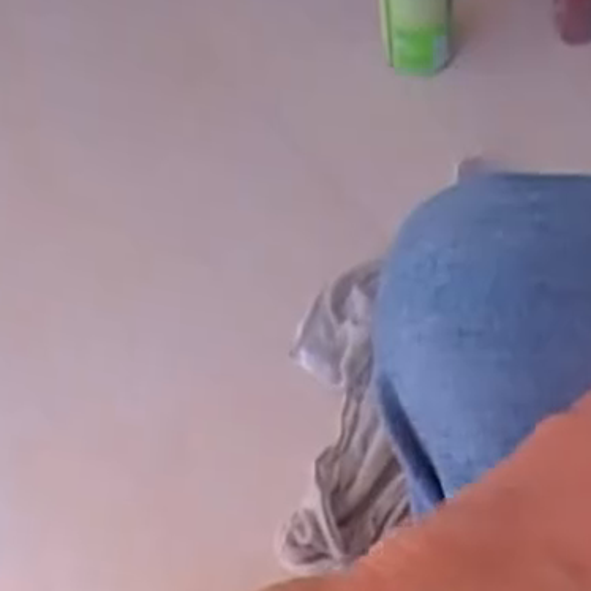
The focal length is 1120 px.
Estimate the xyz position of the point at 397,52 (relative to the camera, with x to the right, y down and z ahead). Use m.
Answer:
(0.094, -0.221, 1.023)

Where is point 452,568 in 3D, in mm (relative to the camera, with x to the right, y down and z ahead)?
(31, 53, 215)

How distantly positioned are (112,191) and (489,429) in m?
0.698

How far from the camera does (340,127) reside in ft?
3.312

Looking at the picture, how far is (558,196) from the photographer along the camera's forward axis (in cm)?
35.7

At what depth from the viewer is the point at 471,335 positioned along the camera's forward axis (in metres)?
0.340

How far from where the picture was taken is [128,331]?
955 millimetres

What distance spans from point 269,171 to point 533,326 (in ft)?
2.233

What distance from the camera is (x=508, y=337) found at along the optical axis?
335mm

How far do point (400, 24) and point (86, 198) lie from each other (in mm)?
313

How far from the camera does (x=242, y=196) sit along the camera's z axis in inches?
38.97

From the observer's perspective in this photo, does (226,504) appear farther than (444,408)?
Yes

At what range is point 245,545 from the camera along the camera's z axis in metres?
0.814

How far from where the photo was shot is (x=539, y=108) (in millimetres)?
1017

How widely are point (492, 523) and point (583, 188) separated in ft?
0.564

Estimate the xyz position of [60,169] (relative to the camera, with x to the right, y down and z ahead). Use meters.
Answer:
(-0.197, -0.107, 1.001)

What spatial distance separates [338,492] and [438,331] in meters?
0.459

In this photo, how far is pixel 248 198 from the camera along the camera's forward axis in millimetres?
992

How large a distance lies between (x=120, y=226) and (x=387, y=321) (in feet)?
2.136
